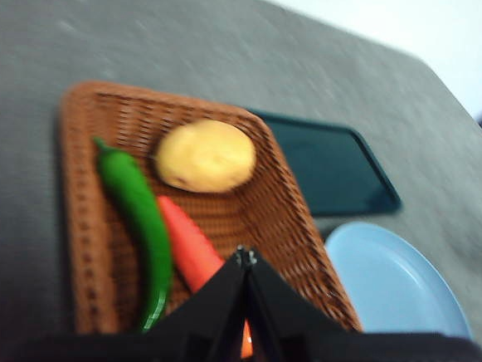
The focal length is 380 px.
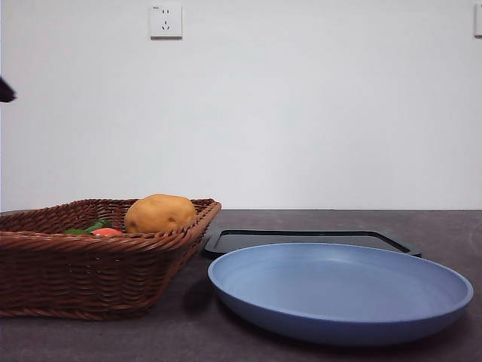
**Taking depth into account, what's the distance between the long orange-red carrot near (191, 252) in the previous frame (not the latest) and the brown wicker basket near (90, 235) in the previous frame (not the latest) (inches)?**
3.1 in

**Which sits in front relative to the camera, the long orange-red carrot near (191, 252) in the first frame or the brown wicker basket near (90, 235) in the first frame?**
the brown wicker basket

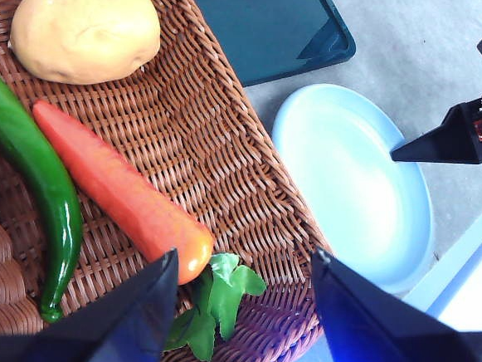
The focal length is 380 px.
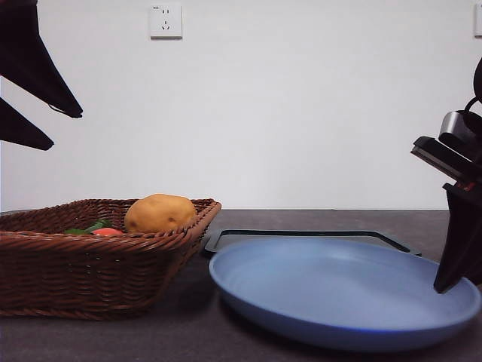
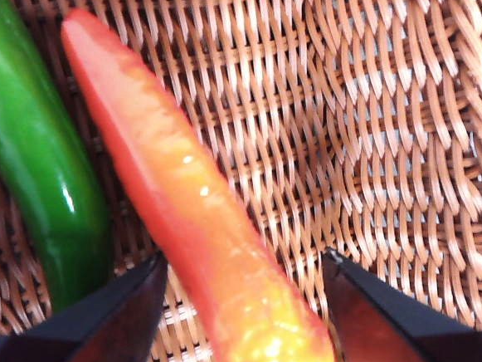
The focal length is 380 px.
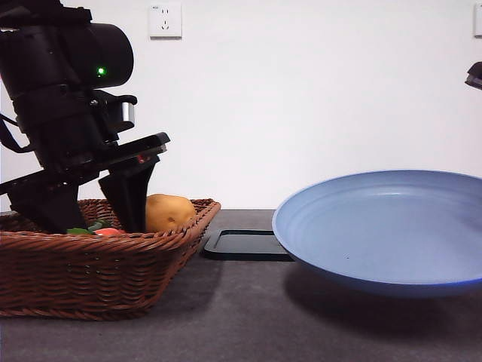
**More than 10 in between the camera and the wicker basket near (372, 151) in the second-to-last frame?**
no

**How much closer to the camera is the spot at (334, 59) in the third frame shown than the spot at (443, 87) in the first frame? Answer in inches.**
23.9 in

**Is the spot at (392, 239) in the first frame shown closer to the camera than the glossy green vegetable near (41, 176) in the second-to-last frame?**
no

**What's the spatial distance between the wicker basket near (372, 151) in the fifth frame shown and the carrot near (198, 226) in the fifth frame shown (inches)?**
3.0 in

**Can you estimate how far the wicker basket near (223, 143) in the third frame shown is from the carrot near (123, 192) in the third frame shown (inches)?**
3.3 in

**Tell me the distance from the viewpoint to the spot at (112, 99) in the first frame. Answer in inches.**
12.3 in

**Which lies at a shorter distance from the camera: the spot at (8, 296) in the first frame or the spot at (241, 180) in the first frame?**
the spot at (8, 296) in the first frame

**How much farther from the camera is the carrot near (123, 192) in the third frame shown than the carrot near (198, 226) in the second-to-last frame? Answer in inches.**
4.2 in

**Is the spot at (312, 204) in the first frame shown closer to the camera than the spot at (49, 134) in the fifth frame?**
no

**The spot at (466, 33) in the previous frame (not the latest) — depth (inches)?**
4.4 in

